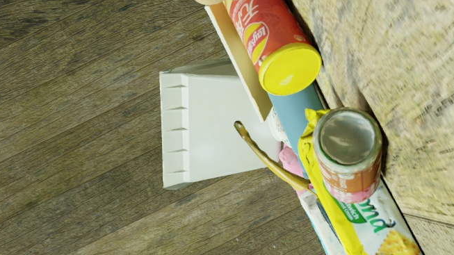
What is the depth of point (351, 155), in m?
0.557
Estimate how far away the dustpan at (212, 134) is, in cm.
113.5
